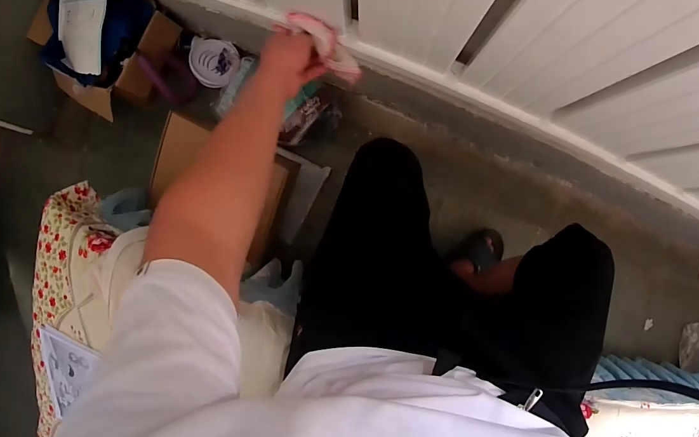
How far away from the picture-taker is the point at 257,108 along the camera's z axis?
0.407 m

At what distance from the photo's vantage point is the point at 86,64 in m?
0.796

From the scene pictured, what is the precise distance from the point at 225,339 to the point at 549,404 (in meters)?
0.416

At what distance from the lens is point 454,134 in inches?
41.11

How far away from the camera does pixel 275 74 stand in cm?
45.7

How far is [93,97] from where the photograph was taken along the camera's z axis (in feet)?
2.790

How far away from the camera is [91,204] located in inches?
26.67

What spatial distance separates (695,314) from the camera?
1.066m

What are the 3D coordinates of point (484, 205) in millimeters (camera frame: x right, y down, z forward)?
(392, -34, 1088)

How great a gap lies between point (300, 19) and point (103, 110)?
0.717 metres

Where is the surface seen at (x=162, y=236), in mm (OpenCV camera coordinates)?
(-162, 20, 307)

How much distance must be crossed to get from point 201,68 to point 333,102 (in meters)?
0.402

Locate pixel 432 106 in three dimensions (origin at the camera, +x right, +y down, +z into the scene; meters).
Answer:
(0.226, -0.309, 1.024)

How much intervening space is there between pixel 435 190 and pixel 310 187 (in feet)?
1.175

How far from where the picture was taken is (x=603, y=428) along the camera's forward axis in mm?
577

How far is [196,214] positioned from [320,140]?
737mm

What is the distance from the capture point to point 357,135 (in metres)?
1.076
